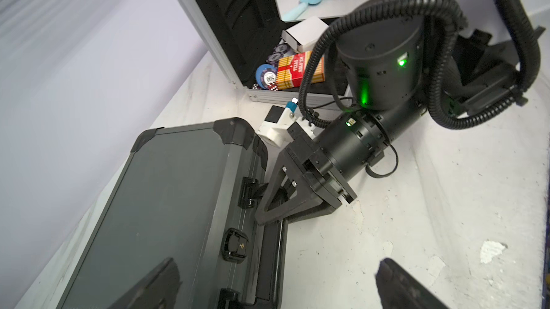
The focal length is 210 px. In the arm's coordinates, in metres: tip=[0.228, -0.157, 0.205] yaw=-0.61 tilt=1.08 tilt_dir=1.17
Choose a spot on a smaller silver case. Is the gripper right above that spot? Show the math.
Smaller silver case: at (214, 34)
Spot straight below the gripper: (341, 283)
Error right in the image ≈ -0.127 m
Error up in the image ≈ 0.315 m
Image right, in the arm's axes = (cos(yaw), sin(yaw)) = (cos(-0.61), sin(-0.61)) = (0.820, -0.573)
Image up, in the arm's axes = (-sin(yaw), cos(yaw)) = (0.573, 0.820)
Move = error right × image right + error up × image up = -0.127 × (0.820, -0.573) + 0.315 × (0.573, 0.820) = (0.076, 0.331) m
Goal = tip + move = (0.228, -0.157) + (0.076, 0.331) = (0.304, 0.174) m
Length of the move = √(0.076² + 0.331²) = 0.340 m
Lined up (within 0.02 m)? 0.340 ≥ 0.02, so no
